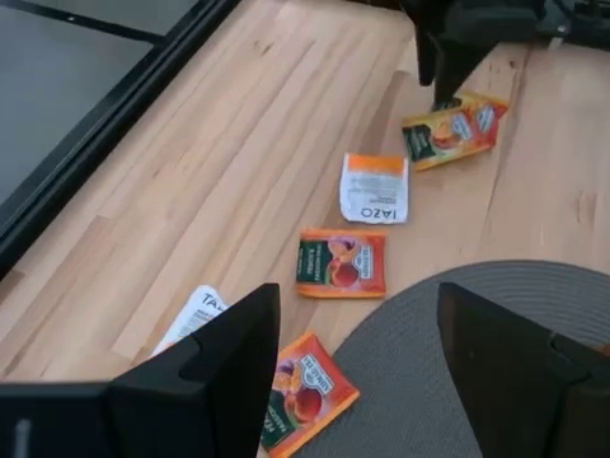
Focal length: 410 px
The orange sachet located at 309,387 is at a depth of 30.2 centimetres.
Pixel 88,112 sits 175.3 centimetres from the camera.
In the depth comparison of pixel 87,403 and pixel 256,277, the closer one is pixel 87,403.
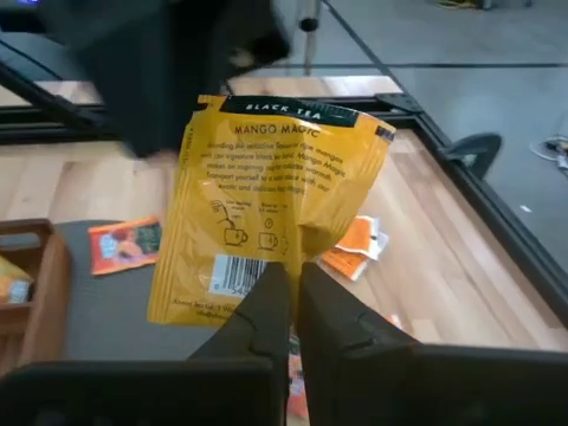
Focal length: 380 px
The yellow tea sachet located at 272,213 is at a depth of 11.0 centimetres.
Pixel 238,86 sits 68.3 centimetres from the camera.
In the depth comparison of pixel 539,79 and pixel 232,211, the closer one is pixel 232,211.
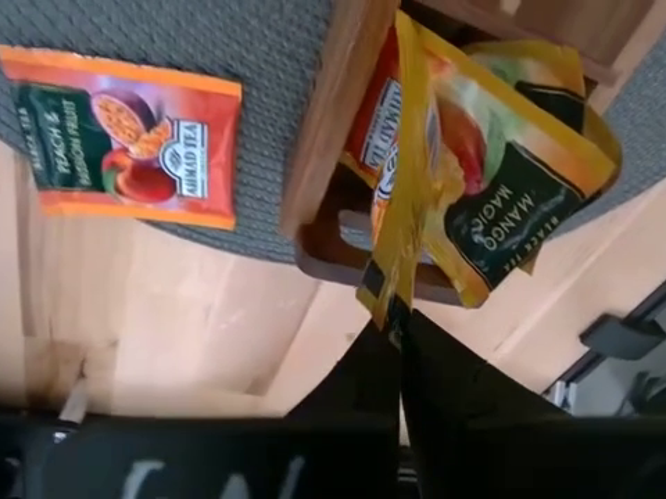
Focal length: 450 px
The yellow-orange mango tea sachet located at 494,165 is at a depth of 11.0 centimetres.
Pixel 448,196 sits 11.8 centimetres from the camera.
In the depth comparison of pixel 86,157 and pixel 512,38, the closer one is pixel 512,38.
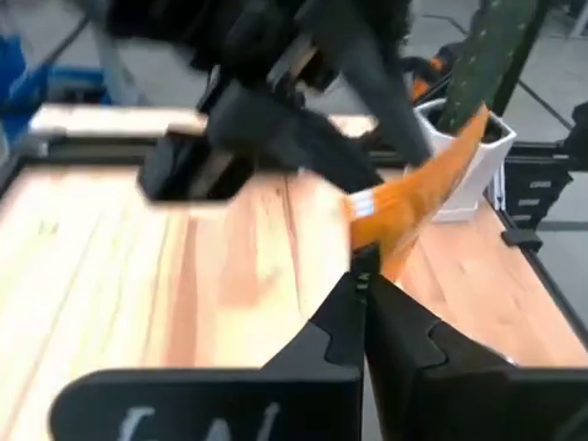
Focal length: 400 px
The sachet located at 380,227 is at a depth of 10.7 centimetres.
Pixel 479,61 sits 46.0 centimetres from the camera.
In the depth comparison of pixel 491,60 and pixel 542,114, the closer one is pixel 491,60.
